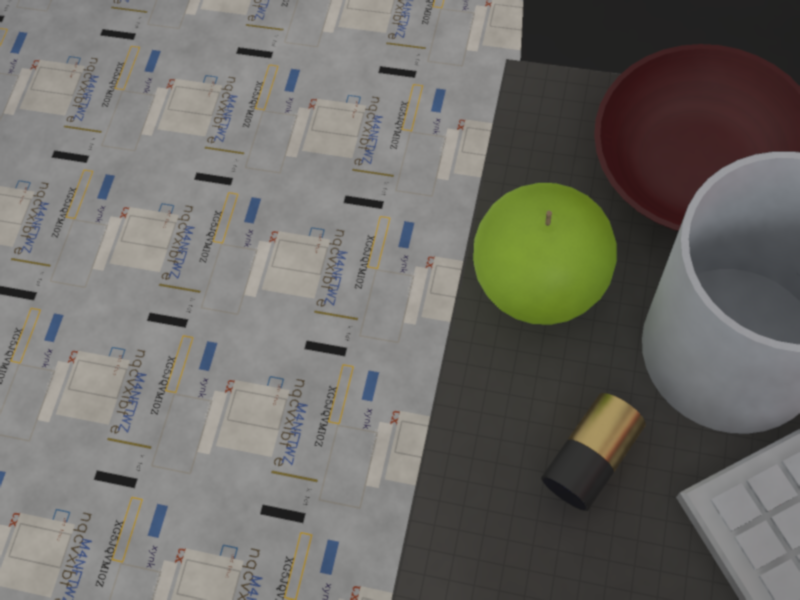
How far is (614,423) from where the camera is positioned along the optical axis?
18.48 inches

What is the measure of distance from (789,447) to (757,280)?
9.0cm

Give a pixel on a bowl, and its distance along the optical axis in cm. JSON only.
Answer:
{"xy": [691, 123], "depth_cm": 55.4}

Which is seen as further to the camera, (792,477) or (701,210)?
(792,477)

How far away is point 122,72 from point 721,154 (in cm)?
140.6

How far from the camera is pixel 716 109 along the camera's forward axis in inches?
21.85

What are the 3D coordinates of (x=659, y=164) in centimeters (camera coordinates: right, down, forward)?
(13.9, -7.3, 54.6)

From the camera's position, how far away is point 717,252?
0.50m

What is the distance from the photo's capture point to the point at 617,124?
1.788 ft

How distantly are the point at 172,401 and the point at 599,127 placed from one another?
1098 millimetres

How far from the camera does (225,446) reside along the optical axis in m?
1.47

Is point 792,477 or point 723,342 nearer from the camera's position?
point 723,342

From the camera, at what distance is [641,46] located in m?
0.77

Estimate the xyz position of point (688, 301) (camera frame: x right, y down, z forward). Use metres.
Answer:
(0.117, 0.001, 0.412)

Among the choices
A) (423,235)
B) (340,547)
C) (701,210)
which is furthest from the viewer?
(423,235)

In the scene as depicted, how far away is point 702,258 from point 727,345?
0.10m

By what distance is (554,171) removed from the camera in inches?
21.79

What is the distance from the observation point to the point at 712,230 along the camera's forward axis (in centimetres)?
47.3
